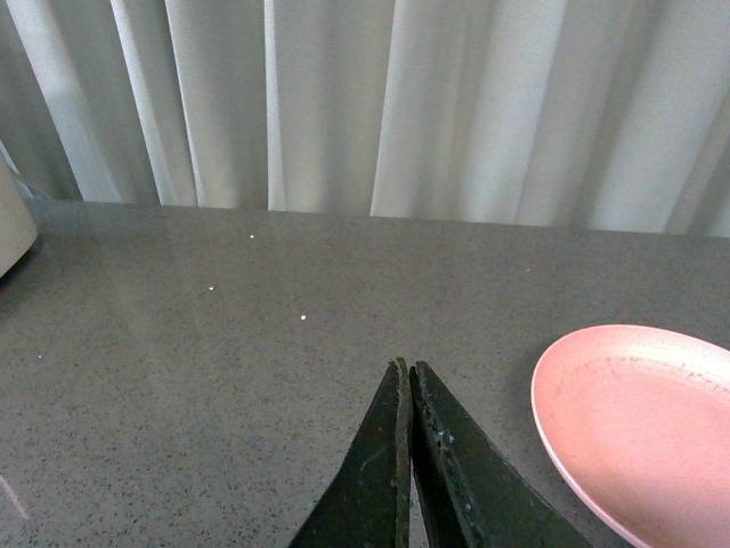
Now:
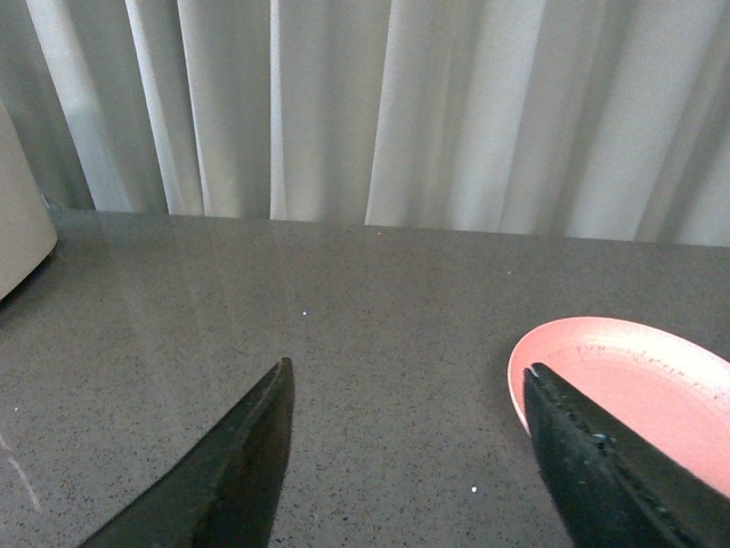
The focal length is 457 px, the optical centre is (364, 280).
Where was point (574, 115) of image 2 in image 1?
[601, 95]
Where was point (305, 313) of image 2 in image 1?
[303, 317]
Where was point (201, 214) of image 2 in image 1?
[194, 203]
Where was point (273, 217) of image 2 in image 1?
[271, 207]
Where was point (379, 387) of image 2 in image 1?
hidden
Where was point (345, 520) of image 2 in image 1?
out of view
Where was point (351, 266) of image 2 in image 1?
[355, 263]
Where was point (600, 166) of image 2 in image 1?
[628, 151]
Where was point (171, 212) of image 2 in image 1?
[162, 202]
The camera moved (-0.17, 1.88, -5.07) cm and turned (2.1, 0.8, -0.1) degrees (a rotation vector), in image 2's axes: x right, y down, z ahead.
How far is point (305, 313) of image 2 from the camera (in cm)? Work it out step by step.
In image 1: (303, 317)
Lens distortion: small
Without the rotation = (303, 317) rotated by (-2.1, -0.8, 0.1) degrees = (296, 334)
Parallax in y = 334 − 313 = 21 px
Pixels from centre = 334 − 280 = 54 px
Depth = (focal length × move down − pixels from centre × move ahead) / parallax = (457 × 1.88 − 54 × (-5.07)) / 21 = (859.16 − (-273.78)) / 21 = 1132.94 / 21 = 53.9 cm
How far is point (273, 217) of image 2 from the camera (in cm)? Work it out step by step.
In image 1: (271, 207)
Lens distortion: small
Without the rotation = (271, 207) rotated by (-2.1, -0.8, 0.1) degrees = (265, 224)
Parallax in x = 265 − 273 = -8 px, too small to triangulate
Depth by eye ≈ 75.5 cm
